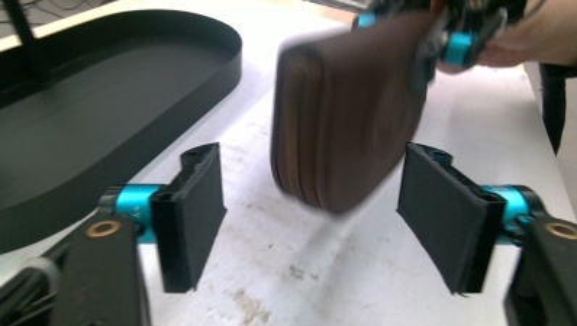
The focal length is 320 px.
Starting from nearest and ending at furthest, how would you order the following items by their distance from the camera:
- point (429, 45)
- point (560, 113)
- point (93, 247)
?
point (93, 247) → point (429, 45) → point (560, 113)

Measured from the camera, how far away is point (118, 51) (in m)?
0.320

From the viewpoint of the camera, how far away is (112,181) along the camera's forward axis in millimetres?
189

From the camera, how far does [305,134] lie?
4.95 inches

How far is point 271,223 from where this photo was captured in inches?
7.55

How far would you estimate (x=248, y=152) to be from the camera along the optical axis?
0.235 m

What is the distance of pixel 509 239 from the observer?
0.077 meters

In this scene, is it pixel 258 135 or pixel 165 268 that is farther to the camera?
pixel 258 135

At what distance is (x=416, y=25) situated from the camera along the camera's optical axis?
0.502 feet

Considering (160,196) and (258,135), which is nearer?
(160,196)

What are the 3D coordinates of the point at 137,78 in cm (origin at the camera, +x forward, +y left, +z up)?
(28.9, 14.1, 7.8)

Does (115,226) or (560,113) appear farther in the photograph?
(560,113)

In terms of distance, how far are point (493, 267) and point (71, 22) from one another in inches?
19.34

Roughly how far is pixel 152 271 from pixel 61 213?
0.197 feet

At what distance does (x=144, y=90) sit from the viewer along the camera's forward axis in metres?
0.278

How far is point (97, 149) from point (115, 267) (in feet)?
0.645

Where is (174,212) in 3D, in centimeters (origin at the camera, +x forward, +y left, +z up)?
(7.3, 2.7, -1.2)

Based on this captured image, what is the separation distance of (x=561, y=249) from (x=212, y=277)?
145mm

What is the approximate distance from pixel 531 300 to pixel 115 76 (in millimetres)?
327

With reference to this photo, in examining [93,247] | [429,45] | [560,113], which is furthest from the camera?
[560,113]

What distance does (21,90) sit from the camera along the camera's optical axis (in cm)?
25.4

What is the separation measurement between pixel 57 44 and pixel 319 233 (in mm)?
284

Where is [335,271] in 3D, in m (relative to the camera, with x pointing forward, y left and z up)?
(0.174, -0.026, -0.060)
